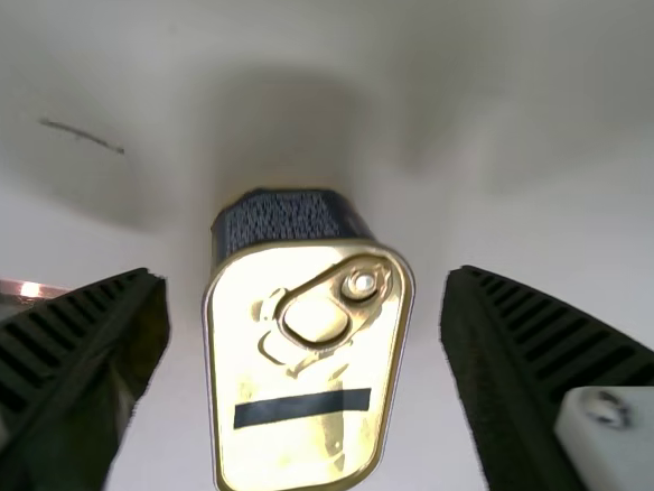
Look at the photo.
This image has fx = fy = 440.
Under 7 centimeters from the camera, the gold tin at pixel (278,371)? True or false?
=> False.
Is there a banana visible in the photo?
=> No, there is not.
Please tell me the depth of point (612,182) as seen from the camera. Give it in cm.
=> 16.9 centimeters.
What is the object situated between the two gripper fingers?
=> A tin with a pull tab
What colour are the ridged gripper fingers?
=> Black
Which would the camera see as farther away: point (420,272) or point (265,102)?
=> Point (420,272).
